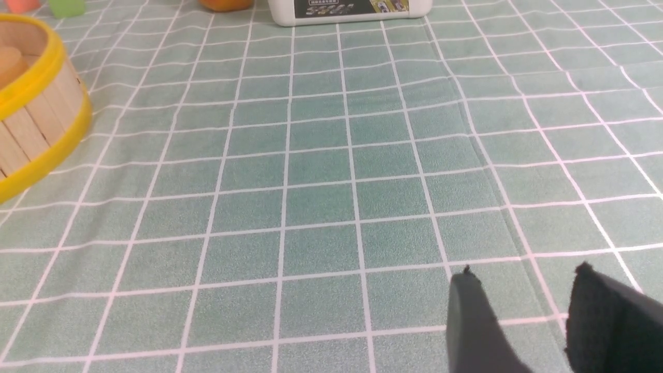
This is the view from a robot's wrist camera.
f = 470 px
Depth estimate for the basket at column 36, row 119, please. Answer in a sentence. It's roughly 35.2 cm from the lens.
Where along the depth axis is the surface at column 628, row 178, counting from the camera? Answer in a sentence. That's 29.4 cm.
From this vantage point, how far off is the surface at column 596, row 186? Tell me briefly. 29.1 cm or so.
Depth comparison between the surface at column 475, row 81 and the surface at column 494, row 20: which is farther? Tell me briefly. the surface at column 494, row 20
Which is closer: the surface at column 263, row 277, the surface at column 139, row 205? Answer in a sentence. That would be the surface at column 263, row 277.
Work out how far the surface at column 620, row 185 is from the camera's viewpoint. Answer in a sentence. It's roughly 29.0 cm from the lens.
